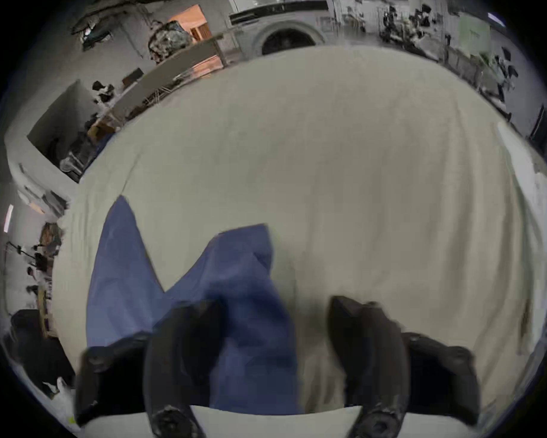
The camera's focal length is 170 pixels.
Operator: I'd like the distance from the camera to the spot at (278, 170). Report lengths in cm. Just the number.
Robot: 15.1
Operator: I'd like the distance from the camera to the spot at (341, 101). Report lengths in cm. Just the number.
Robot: 17.8
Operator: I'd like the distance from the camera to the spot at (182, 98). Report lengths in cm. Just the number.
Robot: 37.4
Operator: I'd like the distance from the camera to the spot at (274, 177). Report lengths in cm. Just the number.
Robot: 14.9
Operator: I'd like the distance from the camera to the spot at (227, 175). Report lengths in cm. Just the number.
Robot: 16.7
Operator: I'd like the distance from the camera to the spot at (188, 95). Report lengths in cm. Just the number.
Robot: 36.3
